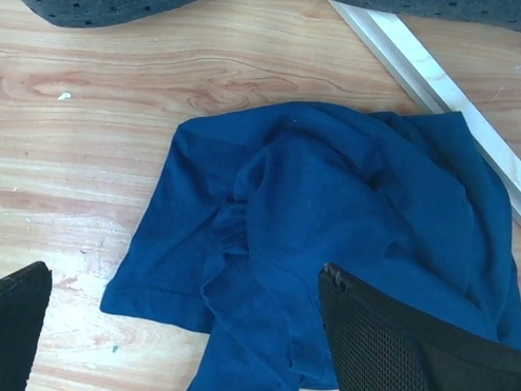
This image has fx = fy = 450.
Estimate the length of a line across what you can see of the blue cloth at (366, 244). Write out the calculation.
True size ~ 26.6 cm
Edge pixels: (143, 318), (507, 199)
Size in the image = sqrt((507 - 143)**2 + (318 - 199)**2) = 383 px
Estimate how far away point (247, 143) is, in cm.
32.0
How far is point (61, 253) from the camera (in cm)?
36.8
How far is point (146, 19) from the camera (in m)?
0.346
